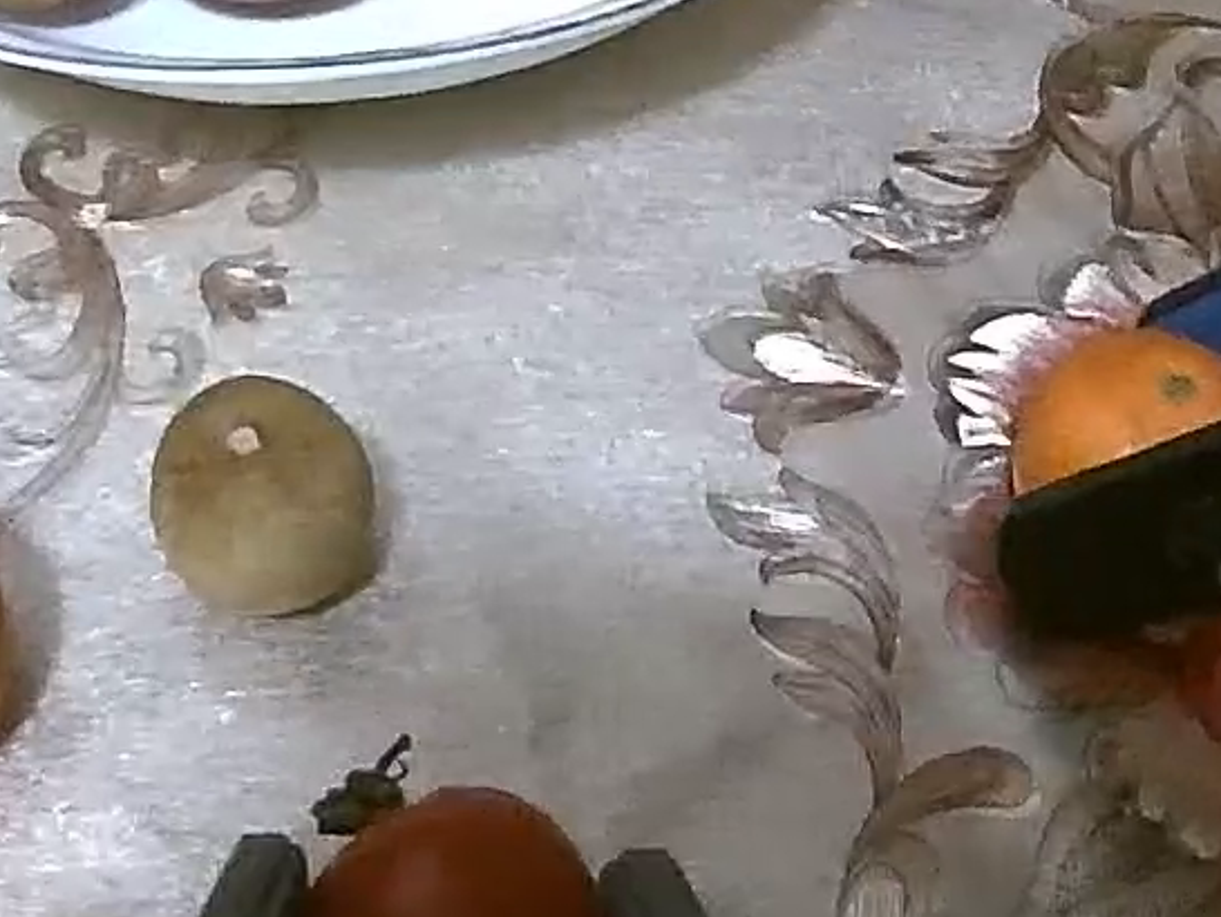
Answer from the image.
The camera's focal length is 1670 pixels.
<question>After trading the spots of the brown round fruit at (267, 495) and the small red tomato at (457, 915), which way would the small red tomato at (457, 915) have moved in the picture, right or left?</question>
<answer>Left.</answer>
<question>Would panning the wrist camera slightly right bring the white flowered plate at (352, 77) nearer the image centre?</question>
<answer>No.</answer>
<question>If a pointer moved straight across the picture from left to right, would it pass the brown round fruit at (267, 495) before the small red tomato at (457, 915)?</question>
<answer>Yes.</answer>
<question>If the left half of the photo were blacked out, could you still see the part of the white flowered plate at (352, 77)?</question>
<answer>No.</answer>
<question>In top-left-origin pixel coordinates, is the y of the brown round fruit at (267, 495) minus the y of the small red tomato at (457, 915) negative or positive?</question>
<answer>Negative.</answer>
